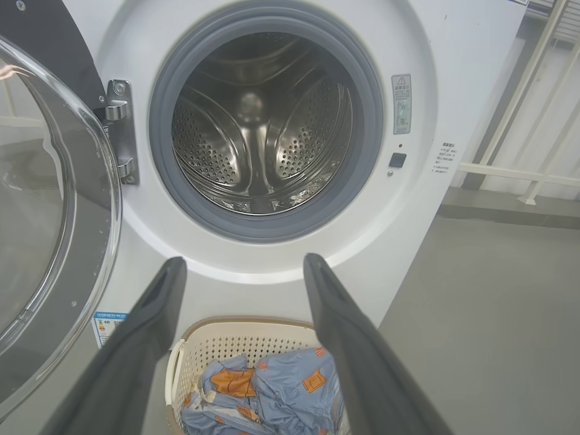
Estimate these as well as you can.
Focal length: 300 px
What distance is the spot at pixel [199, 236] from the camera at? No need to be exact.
~47 centimeters

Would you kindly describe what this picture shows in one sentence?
A white front-loading washing machine stands with its round door open, with a cream basket of blue and orange fabric in front of it and two dark gripper fingers reaching in from the bottom of the view.

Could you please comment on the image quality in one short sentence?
The image looks slightly hazy and soft, with fairly even lighting.

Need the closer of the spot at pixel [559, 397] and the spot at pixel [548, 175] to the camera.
the spot at pixel [559, 397]

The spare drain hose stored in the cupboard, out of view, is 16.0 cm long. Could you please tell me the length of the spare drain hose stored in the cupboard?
The spare drain hose is 16.0 cm long.

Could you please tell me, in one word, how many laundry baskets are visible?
One

